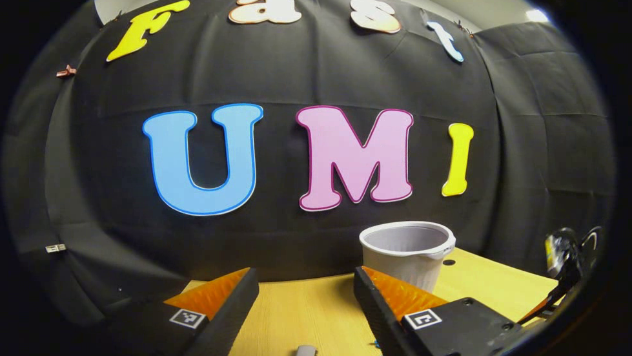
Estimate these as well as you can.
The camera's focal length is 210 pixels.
Query: i need the depth for the point at (462,172)
I need it in cm.
Result: 62.2
Query: Less than 16 centimeters from the camera: is that where the bin near (408,253) is?
Result: Nope
Query: Out of the point at (377,68) and the point at (150,83), which one is the farther away?
Result: point at (377,68)
Query: Report the depth value at the point at (183,52). I need it in cm.
Result: 39.1
